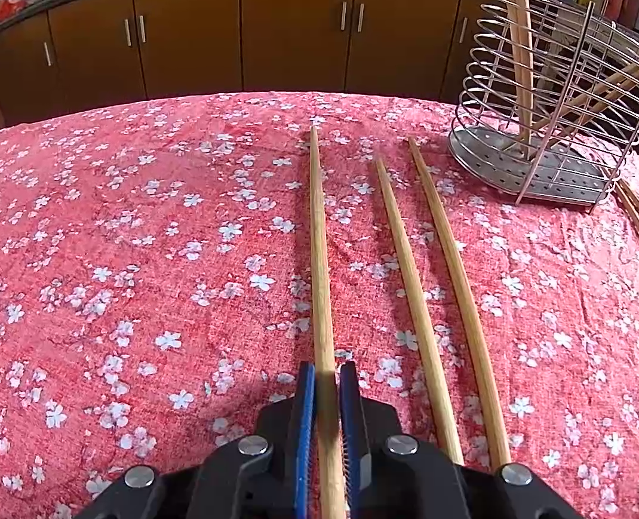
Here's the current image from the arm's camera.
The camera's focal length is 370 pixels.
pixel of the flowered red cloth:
(x=91, y=282)
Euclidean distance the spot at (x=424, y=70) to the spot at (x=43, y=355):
141 centimetres.
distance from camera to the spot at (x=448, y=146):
25 centimetres.
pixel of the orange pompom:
No orange pompom visible.
